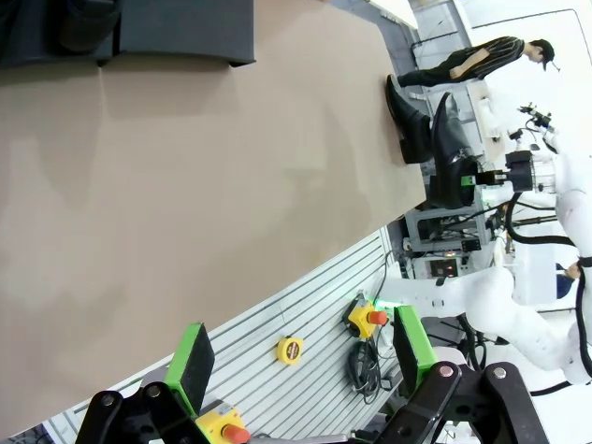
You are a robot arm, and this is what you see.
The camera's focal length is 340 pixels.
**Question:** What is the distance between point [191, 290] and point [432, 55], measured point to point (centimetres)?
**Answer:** around 415.3 cm

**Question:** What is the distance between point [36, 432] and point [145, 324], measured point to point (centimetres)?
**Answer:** around 30.8 cm

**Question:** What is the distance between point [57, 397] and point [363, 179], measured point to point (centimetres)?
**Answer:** around 71.2 cm

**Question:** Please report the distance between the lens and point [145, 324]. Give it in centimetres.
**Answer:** around 37.3 cm

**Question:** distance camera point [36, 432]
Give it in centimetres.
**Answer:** around 34.3 cm

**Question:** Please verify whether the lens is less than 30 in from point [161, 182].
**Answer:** yes

